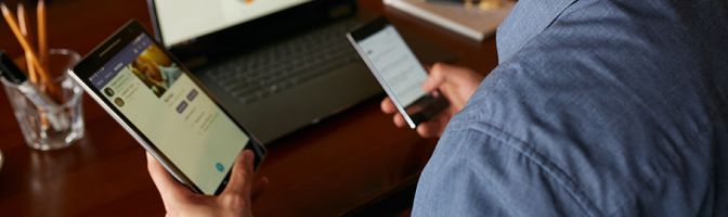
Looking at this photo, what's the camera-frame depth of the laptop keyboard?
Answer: ~163 centimetres
